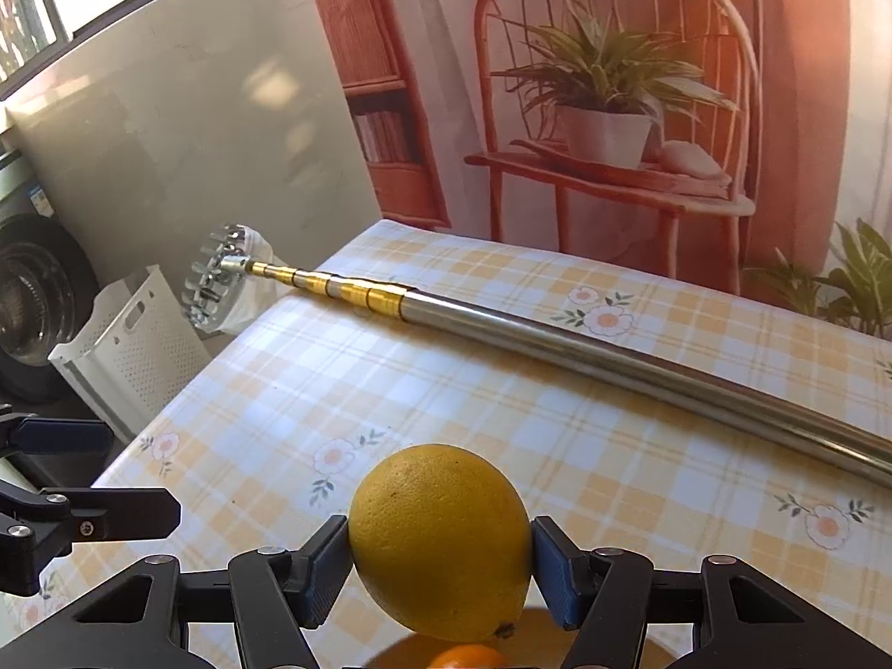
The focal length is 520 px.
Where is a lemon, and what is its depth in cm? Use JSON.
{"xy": [439, 529], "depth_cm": 11.8}
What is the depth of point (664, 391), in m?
0.31
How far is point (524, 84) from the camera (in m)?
0.64
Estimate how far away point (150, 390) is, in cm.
109.3
